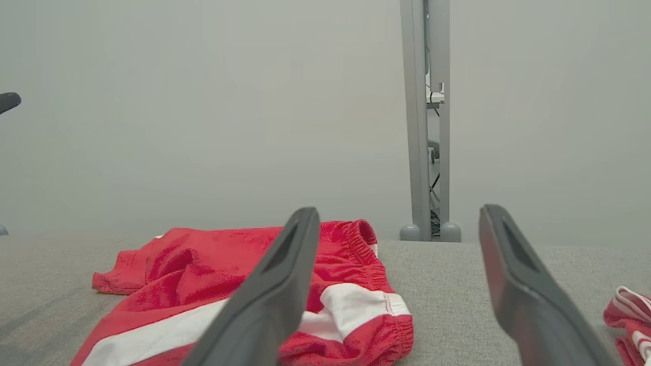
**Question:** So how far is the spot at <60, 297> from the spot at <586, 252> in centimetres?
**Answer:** 54 cm

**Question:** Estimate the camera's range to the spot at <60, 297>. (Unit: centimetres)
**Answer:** 45 cm

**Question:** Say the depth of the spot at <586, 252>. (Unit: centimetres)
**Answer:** 38 cm

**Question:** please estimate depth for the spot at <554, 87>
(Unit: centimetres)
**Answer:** 57 cm

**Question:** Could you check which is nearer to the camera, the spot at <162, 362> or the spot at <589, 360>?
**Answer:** the spot at <589, 360>

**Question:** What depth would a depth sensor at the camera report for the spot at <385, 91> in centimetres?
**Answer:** 66 cm

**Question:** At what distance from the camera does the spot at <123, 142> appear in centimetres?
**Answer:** 84 cm

